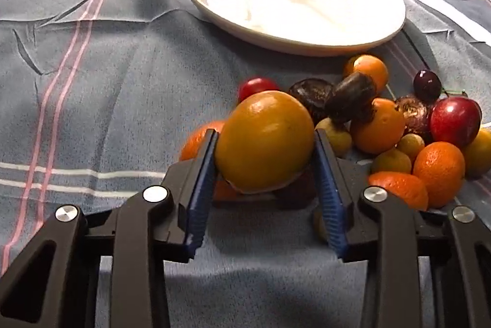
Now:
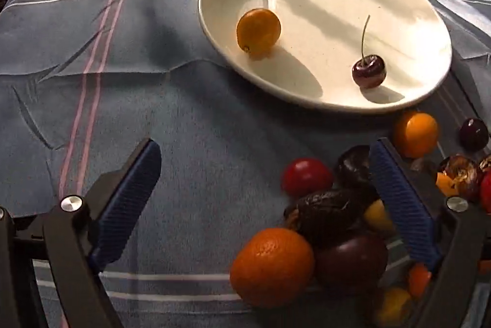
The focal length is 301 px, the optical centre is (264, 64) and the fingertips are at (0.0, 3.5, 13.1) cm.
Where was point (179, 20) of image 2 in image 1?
out of view
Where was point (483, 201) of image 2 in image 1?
[433, 131]
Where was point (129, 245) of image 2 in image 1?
[95, 147]
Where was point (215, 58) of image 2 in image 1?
[192, 8]
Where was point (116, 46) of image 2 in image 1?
[108, 2]
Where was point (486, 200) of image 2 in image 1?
[435, 130]
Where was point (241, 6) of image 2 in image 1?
out of view
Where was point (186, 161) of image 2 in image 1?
[156, 84]
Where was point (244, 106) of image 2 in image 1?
[212, 45]
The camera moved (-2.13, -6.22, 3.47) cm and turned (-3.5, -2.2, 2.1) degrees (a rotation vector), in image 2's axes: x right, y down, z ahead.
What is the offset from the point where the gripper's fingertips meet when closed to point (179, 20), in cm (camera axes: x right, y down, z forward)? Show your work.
Same point in image 1: out of view, so can't triangulate
Depth by eye ≈ 27.6 cm
Right of the camera ≈ -8.1 cm
Down from the camera ≈ -4.2 cm
From the fingertips = (right, down, depth) − fingertips = (-8.1, -4.2, 27.6) − (0.0, 3.5, 13.1) = (-8.1, -7.7, 14.5) cm
Between the fingers? no
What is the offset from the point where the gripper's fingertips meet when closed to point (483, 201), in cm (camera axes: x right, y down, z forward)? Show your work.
Same point in image 1: (433, 131)
Lens distortion: too large to triangulate
Depth by eye ≈ 14.9 cm
Right of the camera ≈ 15.0 cm
Down from the camera ≈ 9.4 cm
From the fingertips = (right, down, depth) − fingertips = (15.0, 9.4, 14.9) − (0.0, 3.5, 13.1) = (15.0, 5.9, 1.8) cm
Between the fingers? no
